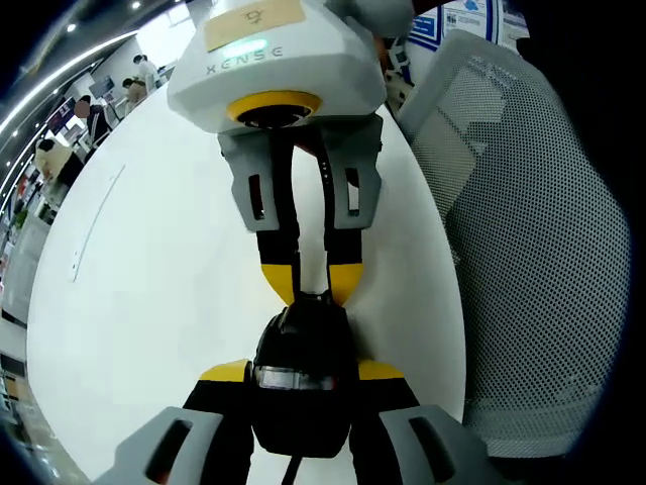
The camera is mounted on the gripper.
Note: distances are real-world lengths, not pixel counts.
Query: How far do you reckon point x=181, y=304 is from point x=338, y=201?
Result: My estimate is 17.7 cm.
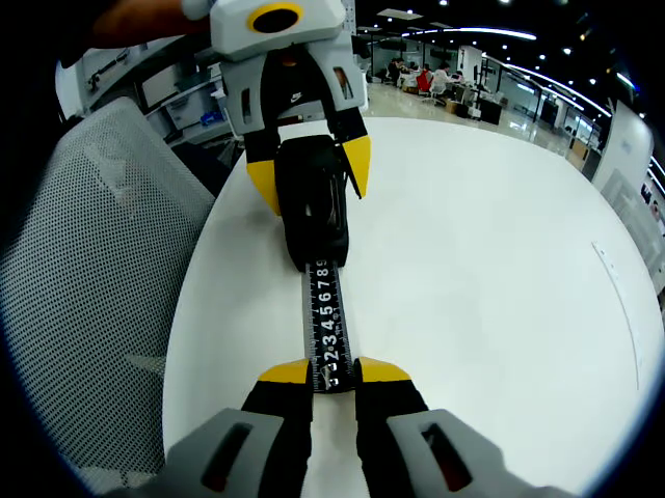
Query: How far do you reckon point x=343, y=182 is from point x=469, y=110?
Result: My estimate is 444.0 cm.
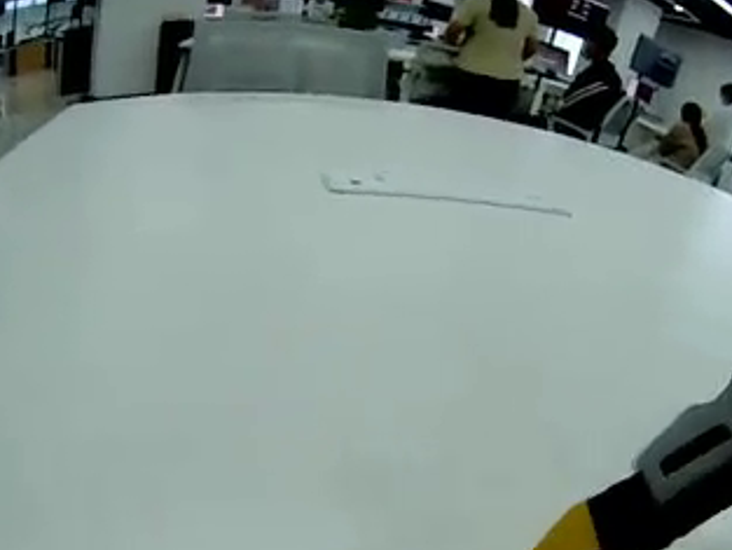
Query: How far do you reckon point x=90, y=244 is from point x=712, y=305?
Result: My estimate is 59.8 cm.
